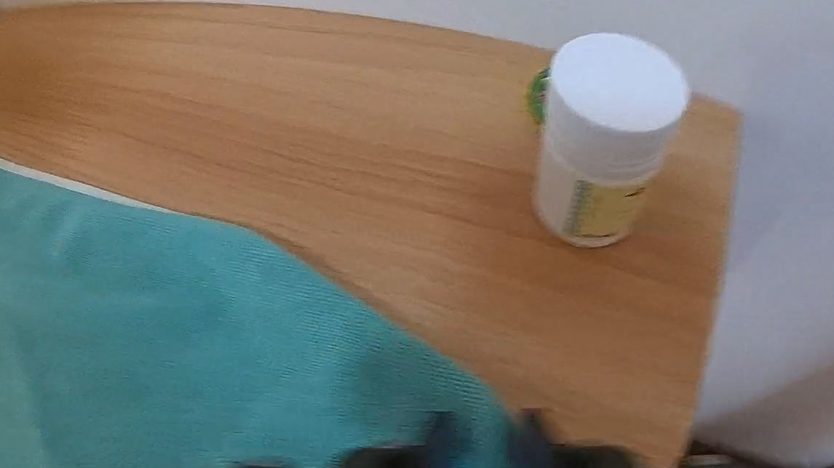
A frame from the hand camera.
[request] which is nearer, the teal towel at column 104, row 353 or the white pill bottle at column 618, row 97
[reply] Pretty sure it's the white pill bottle.
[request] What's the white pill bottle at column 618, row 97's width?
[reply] Probably around 1.4 in.
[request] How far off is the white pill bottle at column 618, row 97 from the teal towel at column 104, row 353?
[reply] It comes to 7.8 in.
